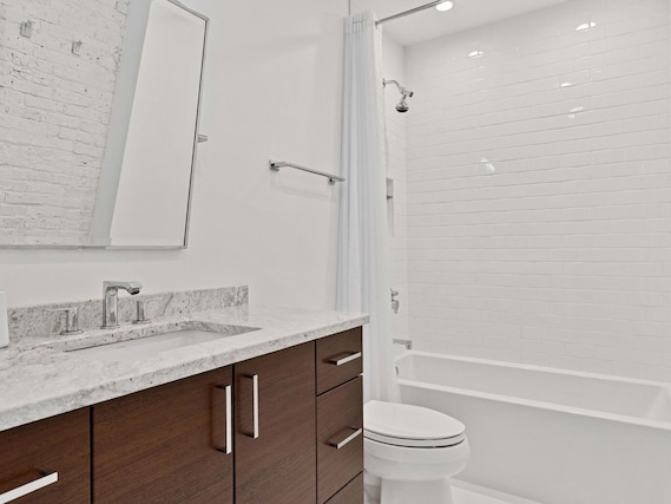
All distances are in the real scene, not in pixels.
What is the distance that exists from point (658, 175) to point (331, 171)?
186 centimetres

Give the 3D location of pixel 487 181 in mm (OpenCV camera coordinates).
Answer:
(1038, -484, 3161)

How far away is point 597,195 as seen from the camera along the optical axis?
281 centimetres

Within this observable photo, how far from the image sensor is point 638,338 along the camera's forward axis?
2.68 m

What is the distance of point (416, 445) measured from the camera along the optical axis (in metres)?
1.81

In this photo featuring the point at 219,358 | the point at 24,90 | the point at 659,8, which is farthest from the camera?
the point at 659,8

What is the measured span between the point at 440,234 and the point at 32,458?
2965 mm

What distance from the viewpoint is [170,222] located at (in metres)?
1.56

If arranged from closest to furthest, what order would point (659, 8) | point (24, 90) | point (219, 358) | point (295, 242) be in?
1. point (219, 358)
2. point (24, 90)
3. point (295, 242)
4. point (659, 8)

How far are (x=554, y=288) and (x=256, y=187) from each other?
2.04 metres

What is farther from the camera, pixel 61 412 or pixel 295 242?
pixel 295 242

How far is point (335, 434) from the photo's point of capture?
1408 mm

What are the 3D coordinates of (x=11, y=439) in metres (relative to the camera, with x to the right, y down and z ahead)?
(-0.45, 0.26, 0.63)

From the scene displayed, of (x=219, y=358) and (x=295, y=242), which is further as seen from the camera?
(x=295, y=242)

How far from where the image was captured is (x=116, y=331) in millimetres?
1241

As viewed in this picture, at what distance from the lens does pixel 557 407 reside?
7.08 ft

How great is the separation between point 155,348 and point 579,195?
2621 mm

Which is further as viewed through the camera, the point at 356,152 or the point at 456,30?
the point at 456,30

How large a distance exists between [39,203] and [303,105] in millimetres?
1365

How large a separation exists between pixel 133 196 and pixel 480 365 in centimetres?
234

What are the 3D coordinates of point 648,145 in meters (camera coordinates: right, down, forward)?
(1.79, -0.61, 2.67)

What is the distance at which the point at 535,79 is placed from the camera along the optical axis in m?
3.00

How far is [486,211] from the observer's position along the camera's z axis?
10.4ft
